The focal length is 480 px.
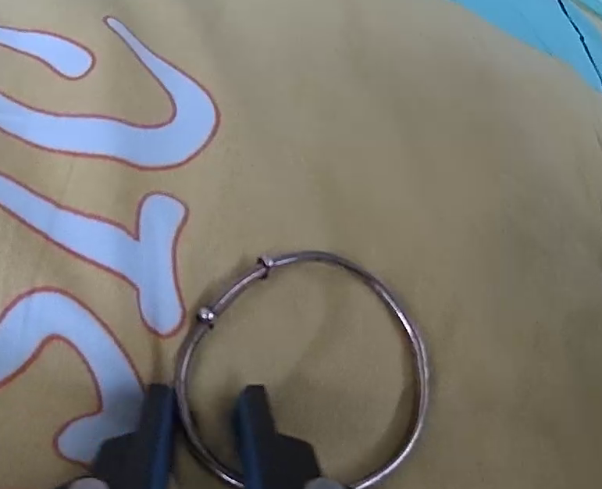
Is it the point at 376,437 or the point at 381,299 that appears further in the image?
the point at 381,299

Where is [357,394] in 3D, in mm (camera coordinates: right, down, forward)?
(15, 38, 117)

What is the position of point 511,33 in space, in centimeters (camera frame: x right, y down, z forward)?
(13.6, -13.0, 26.0)

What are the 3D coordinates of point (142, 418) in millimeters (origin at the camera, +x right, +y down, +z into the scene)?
(-32, 36, 90)

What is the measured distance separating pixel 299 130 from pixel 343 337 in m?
0.070

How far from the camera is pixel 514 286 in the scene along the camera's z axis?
0.152 m

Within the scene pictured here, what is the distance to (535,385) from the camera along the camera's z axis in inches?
5.31

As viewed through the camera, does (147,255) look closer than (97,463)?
No

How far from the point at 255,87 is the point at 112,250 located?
0.267 ft

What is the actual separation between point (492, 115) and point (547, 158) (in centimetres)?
3.2

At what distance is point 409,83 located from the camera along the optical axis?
0.190m

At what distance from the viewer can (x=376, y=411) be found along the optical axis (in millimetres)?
117

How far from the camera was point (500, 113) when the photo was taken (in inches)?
7.88

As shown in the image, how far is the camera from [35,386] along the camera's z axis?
0.086 metres

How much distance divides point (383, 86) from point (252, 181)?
7.9cm

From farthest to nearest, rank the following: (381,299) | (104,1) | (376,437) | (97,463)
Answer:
(104,1), (381,299), (376,437), (97,463)

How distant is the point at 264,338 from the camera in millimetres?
117

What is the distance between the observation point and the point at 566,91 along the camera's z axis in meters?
0.241

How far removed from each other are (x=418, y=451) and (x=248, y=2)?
0.181 meters

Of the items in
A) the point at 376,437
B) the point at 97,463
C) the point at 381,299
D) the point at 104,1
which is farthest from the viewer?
the point at 104,1

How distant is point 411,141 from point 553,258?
0.070 m

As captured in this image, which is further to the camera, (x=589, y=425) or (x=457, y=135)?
(x=457, y=135)

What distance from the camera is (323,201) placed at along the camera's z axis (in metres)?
0.145
